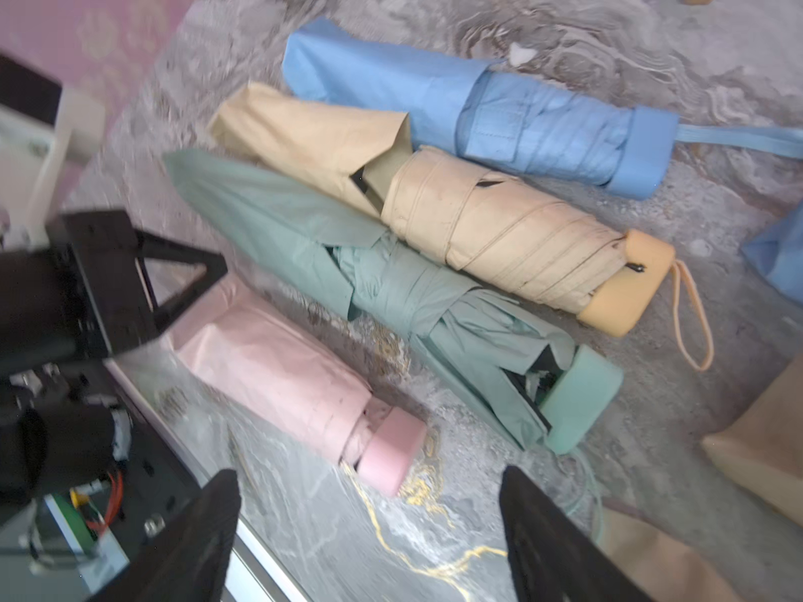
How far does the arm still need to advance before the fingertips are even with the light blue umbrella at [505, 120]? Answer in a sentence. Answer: Moving straight along its axis, the tool tip reaches the level of the light blue umbrella at [505, 120] after 170 mm.
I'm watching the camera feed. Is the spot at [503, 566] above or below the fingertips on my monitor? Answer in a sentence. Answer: In the shot, the spot at [503, 566] is below the fingertips.
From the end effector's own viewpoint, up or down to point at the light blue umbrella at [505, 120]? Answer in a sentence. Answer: In the wrist camera image, pointing straight at the light blue umbrella at [505, 120] requires the gripper to move up.
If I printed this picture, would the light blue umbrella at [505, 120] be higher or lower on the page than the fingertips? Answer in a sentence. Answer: The light blue umbrella at [505, 120] is higher in the picture.
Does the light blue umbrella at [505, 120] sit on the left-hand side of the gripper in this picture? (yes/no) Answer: no
